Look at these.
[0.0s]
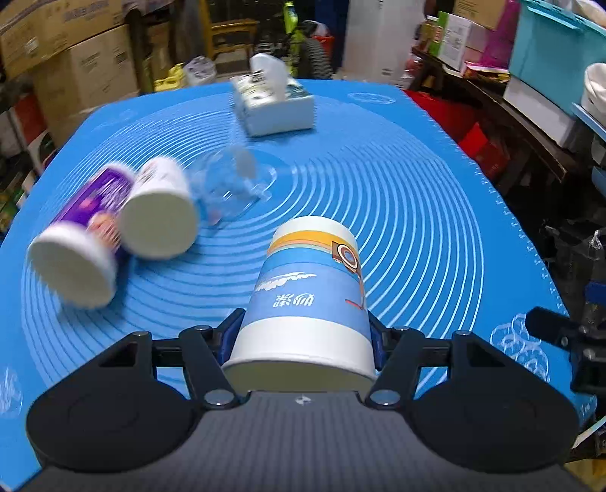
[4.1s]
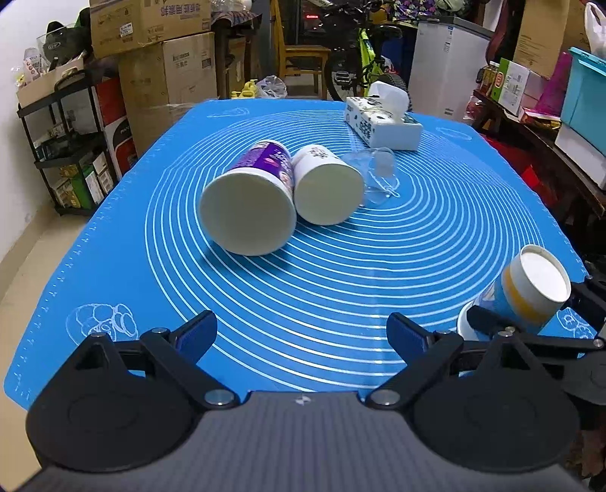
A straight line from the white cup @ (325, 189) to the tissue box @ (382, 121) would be 0.21 meters long.
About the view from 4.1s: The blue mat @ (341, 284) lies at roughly 0.23 meters from the camera.
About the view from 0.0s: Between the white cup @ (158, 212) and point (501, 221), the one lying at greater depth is point (501, 221).
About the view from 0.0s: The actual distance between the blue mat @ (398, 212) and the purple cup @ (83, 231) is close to 0.27 meters.
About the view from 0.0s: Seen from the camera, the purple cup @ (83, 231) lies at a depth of 0.15 meters.
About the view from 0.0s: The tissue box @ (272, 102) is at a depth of 0.31 meters.
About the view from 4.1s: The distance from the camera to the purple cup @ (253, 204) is 0.21 meters.
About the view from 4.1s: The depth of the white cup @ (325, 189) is 0.25 meters.
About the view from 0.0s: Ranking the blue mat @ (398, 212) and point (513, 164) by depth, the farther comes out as point (513, 164).
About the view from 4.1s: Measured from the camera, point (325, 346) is 0.19 meters away.
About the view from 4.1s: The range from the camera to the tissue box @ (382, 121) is 0.38 meters.
